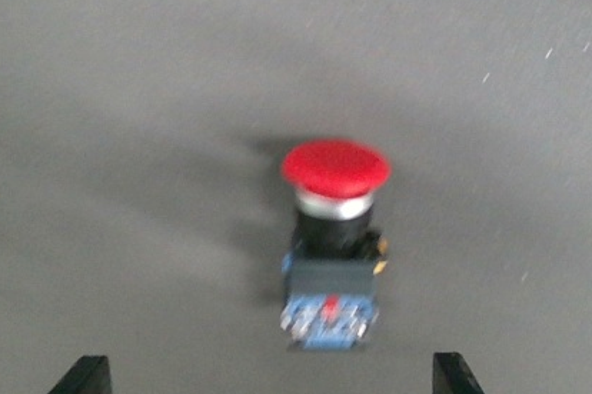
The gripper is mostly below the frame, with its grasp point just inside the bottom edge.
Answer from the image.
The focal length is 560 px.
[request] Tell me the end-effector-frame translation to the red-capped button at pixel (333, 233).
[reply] 0.8 inches right, 1.5 inches up and 1.9 inches forward
